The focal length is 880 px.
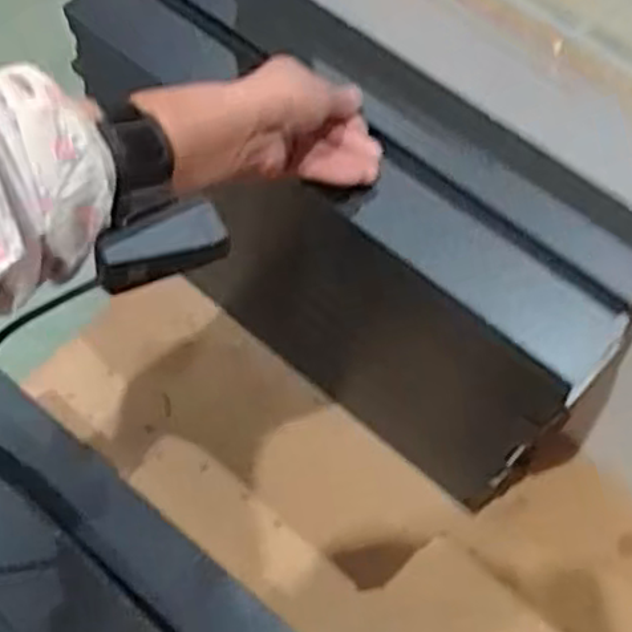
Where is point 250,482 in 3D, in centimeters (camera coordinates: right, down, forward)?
(-6.2, 15.6, 80.4)

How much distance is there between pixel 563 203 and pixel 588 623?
384 millimetres

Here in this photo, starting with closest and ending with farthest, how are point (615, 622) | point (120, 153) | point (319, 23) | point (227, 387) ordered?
point (120, 153), point (319, 23), point (615, 622), point (227, 387)

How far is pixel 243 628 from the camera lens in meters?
0.64

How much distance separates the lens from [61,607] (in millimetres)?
535

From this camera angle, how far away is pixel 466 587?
0.77m

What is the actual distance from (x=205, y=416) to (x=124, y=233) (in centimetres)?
39.7

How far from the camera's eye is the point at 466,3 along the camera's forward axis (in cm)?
58.5

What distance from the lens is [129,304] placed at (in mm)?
856

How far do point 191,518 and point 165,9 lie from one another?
43.1 centimetres

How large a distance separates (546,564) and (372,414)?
20.4 centimetres

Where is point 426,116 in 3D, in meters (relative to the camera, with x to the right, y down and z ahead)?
(0.075, -0.137, 0.627)

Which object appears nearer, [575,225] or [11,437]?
[575,225]

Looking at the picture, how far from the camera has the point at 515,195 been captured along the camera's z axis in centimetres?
60.4

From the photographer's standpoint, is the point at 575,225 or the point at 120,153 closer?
the point at 120,153

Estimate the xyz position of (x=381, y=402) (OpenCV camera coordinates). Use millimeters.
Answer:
(60, 82, 821)

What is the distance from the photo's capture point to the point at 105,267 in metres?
0.45

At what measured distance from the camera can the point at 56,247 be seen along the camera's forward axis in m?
0.43

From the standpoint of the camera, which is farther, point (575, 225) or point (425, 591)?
point (425, 591)

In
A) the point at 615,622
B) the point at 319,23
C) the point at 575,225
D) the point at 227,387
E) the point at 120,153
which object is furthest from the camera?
the point at 227,387

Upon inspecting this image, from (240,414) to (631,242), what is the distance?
39.7 centimetres

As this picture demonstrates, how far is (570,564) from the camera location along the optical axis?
78.3cm

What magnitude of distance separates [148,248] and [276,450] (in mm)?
399
